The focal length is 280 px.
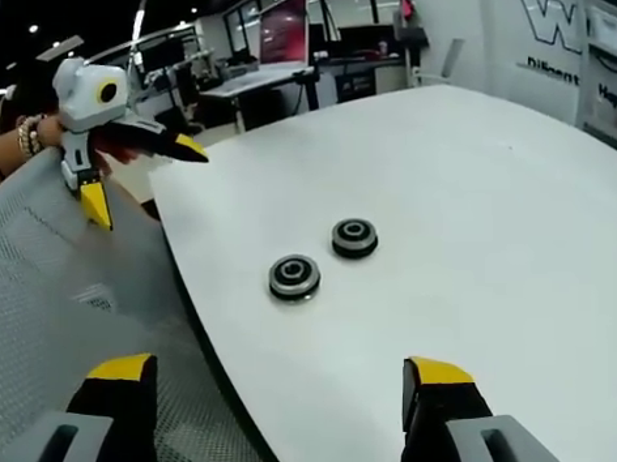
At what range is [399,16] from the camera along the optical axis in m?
1.674

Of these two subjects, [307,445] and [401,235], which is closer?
[307,445]

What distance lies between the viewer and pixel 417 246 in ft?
0.821

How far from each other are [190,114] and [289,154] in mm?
3039

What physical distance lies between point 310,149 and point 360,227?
0.781ft

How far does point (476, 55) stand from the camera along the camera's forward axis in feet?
4.268

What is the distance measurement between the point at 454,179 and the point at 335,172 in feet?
0.543

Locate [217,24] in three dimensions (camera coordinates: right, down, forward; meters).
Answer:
(-1.501, -3.637, 3.638)

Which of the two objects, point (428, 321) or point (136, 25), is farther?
point (136, 25)

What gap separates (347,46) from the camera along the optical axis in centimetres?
207.9

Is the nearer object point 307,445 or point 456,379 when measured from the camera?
point 456,379

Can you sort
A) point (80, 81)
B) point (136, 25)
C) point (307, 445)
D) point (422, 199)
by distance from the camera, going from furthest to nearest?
point (136, 25) → point (422, 199) → point (80, 81) → point (307, 445)

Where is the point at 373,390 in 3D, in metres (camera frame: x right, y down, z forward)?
(0.045, 0.105, 0.157)

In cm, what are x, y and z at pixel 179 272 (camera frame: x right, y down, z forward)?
(-13.4, 4.5, 26.6)

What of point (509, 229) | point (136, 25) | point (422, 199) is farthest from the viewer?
point (136, 25)

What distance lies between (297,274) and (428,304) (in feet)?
0.362

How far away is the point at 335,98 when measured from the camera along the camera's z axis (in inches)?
70.96

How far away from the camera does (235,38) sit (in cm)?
389.6

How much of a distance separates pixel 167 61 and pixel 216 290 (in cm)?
315.3

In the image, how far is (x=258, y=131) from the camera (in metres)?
0.577

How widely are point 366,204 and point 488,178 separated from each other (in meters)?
0.190

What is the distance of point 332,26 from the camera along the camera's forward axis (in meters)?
2.739

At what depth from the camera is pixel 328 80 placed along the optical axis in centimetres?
170.1
